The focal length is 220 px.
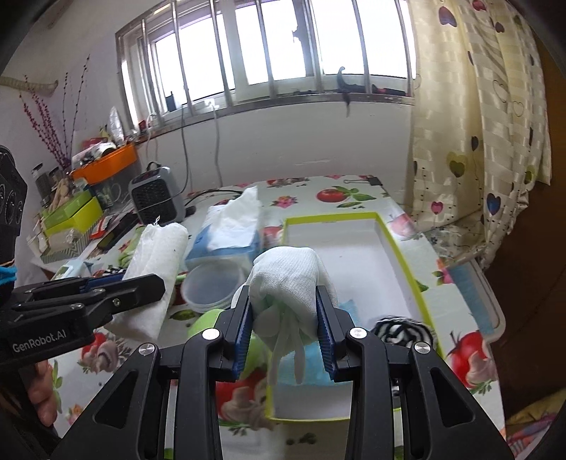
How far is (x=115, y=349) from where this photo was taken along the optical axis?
20.4 cm

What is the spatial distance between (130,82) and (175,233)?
35.00 inches

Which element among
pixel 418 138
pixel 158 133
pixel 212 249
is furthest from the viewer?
pixel 158 133

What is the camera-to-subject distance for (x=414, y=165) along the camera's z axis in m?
0.519

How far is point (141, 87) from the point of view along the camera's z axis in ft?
1.941

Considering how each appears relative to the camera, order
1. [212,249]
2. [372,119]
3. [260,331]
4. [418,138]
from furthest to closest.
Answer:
[372,119] → [418,138] → [212,249] → [260,331]

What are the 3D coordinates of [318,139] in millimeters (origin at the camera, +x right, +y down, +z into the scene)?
(110, -289, 591)

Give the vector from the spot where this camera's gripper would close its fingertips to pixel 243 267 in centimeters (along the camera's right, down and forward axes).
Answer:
(-4.3, -0.3, 11.1)

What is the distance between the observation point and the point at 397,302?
22.1 cm

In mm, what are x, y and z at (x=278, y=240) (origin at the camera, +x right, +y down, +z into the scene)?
(-5, 5, 356)

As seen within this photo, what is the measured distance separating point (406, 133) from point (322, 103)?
27.1 centimetres

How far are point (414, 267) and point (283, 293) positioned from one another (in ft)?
0.798

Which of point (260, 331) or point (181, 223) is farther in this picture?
point (181, 223)

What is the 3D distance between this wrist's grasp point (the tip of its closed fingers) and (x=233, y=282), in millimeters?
96

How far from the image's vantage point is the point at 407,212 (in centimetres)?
60.7

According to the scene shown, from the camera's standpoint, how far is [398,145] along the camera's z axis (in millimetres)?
552

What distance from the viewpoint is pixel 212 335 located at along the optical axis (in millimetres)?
74

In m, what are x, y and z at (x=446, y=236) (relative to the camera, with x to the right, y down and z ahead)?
(0.499, -0.003, 0.522)

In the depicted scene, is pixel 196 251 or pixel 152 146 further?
pixel 152 146

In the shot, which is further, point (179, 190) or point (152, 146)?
point (152, 146)

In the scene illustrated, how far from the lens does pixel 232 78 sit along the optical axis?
56.9 centimetres

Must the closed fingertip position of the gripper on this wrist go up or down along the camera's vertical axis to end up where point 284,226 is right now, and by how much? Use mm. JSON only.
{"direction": "up", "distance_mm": 52}

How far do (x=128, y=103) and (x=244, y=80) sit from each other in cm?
46.6

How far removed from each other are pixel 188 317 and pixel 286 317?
0.201m

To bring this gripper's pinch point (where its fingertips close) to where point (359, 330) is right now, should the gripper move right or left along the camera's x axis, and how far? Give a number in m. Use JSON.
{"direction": "right", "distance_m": 0.030}

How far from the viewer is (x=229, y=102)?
0.563 m

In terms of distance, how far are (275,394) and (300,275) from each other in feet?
0.444
